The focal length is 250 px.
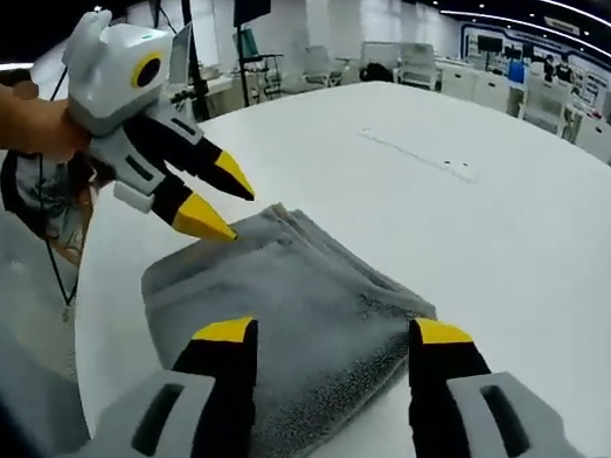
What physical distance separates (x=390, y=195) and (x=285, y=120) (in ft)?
1.304

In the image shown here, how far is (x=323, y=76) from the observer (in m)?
2.829

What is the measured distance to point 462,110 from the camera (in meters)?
0.594

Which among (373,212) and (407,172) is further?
(407,172)

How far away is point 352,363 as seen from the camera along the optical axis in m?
0.123

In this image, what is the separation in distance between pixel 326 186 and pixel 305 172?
54 mm

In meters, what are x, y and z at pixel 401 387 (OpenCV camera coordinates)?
(0.063, 0.112, 0.138)

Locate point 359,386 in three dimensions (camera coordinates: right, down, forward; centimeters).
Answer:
(2.7, 8.7, 11.4)

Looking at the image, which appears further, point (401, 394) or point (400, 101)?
point (400, 101)

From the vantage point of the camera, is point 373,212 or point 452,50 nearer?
point 373,212

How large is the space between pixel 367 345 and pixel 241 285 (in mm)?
104

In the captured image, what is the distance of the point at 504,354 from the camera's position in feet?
0.426

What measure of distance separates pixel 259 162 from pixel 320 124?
20.6 cm

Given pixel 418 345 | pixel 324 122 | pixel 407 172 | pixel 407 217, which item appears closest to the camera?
pixel 418 345

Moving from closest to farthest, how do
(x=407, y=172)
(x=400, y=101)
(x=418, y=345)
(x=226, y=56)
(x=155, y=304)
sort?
(x=418, y=345) → (x=155, y=304) → (x=407, y=172) → (x=400, y=101) → (x=226, y=56)

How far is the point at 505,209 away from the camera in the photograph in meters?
0.249

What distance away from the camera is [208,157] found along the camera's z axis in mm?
192

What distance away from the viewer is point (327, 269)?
0.602 ft

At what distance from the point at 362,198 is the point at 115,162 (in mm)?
268

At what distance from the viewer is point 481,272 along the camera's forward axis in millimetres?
193

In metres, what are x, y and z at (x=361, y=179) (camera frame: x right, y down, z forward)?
(0.078, -0.069, 0.336)

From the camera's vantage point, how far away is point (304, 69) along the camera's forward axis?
9.946 feet

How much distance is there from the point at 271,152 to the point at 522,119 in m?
2.447
